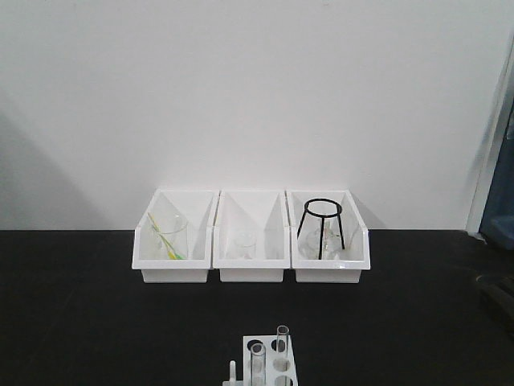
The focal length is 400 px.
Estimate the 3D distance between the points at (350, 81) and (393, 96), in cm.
10.7
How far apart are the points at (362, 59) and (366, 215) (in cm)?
37.7
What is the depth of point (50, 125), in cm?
90.6
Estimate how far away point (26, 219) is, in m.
0.998
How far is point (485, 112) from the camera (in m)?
0.889
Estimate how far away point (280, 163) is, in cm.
94.2
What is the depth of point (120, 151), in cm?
92.8
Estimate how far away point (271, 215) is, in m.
0.984
